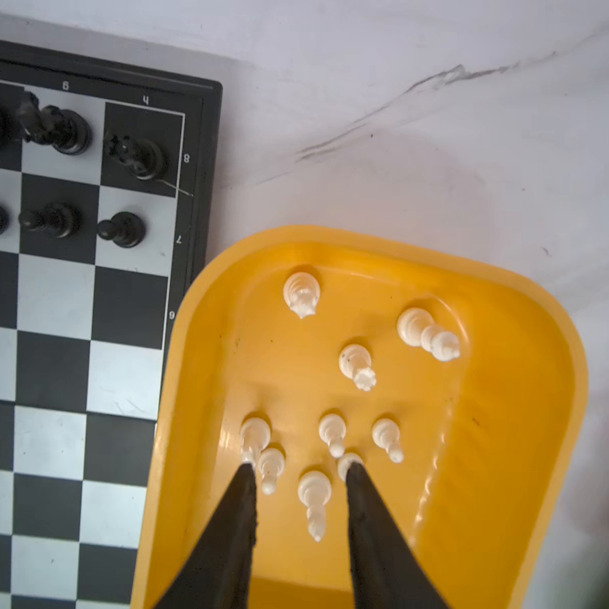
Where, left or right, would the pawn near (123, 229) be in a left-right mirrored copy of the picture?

Right.

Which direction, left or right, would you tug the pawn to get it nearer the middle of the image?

Right.

